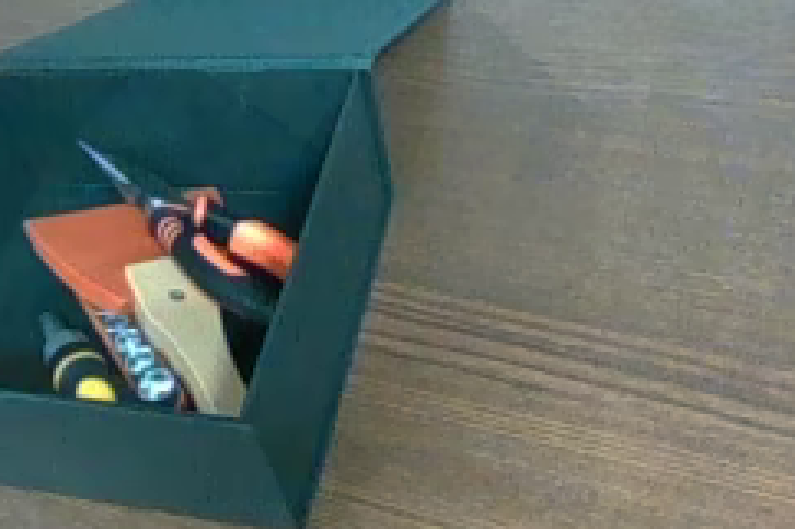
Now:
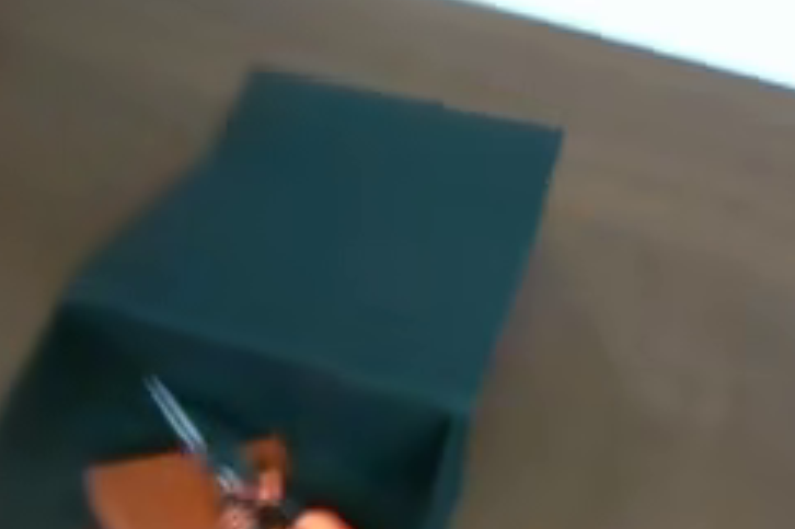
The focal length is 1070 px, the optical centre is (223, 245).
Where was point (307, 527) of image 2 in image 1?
[240, 234]
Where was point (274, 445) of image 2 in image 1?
[209, 189]
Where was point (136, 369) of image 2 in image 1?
[63, 134]
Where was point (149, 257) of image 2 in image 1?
[68, 34]
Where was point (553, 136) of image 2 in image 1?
out of view
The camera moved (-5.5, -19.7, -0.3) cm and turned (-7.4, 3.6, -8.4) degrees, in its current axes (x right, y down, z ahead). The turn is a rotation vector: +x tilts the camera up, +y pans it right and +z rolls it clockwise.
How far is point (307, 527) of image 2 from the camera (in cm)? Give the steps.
Same point in image 1: (240, 234)
Lens distortion: small
Without the rotation = (240, 234) rotated by (7.4, -3.6, 8.4) degrees = (184, 93)
Shift in y = 93 - 527 = -434 px
Pixels from centre = 93 - 245 = -152 px
Depth = (focal length × move down - pixels from centre × move ahead) / shift = (1070 × (-19.7) - (-152) × (-0.3)) / (-434) = (-21079 - 45.6) / (-434) = -21124.6 / (-434) = 48.7 cm
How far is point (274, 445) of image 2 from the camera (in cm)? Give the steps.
Same point in image 1: (209, 189)
Lens distortion: small
Without the rotation = (209, 189) rotated by (7.4, -3.6, 8.4) degrees = (160, 42)
Shift in y = 42 - 445 = -403 px
Pixels from centre = 42 - 245 = -203 px
Depth = (focal length × move down - pixels from centre × move ahead) / shift = (1070 × (-19.7) - (-203) × (-0.3)) / (-403) = (-21079 - 60.9) / (-403) = -21139.9 / (-403) = 52.5 cm
